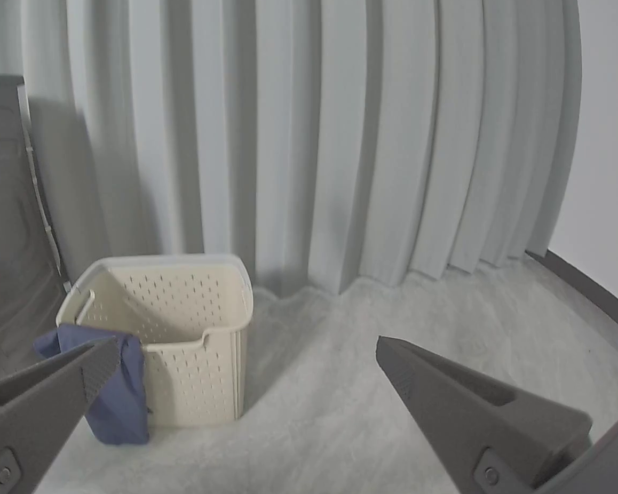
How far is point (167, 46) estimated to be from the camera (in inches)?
21.72

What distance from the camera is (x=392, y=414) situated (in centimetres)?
69.2

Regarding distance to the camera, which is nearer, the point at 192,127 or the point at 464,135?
the point at 192,127

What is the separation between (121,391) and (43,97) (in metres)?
0.852

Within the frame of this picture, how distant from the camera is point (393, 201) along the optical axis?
100.2 centimetres

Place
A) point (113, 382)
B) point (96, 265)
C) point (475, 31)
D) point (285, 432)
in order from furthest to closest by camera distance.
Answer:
point (475, 31) → point (285, 432) → point (96, 265) → point (113, 382)

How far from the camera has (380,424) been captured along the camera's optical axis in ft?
2.189

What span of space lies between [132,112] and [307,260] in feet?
2.640

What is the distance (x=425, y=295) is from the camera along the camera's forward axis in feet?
3.801

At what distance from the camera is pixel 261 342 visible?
2.849ft

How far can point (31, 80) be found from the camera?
44.8cm

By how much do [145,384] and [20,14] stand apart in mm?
1186

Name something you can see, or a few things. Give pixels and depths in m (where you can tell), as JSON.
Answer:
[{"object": "garment", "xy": [113, 388], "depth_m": 0.393}, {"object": "basket", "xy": [188, 336]}]

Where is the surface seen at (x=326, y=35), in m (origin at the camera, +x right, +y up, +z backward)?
(0.083, 0.625, -0.697)

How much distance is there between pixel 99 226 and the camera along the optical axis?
74.6 cm

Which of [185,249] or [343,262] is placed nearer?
[185,249]

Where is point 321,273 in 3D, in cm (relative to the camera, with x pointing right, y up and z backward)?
(4.9, -10.3, -108.7)

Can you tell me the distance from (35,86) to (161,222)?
612 millimetres
